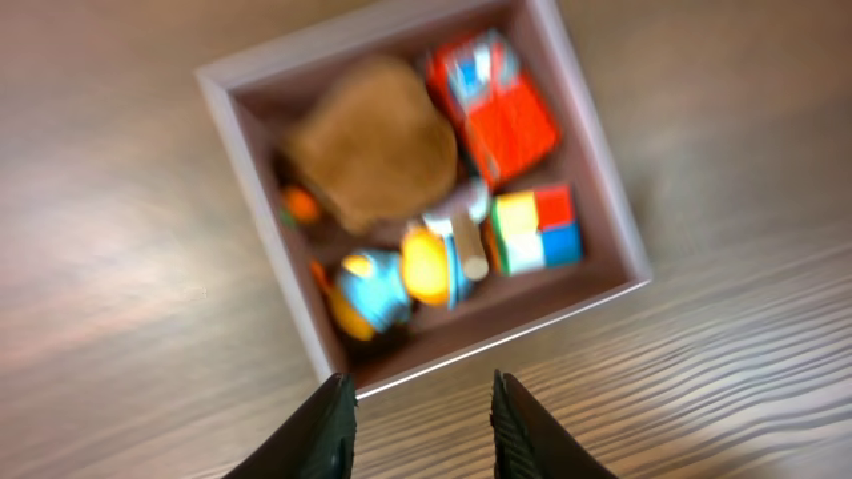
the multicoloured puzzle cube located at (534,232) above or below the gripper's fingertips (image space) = Above.
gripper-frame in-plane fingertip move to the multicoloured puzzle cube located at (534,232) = Right 0.063 m, down 0.035 m.
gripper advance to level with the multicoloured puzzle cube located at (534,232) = 0.159 m.
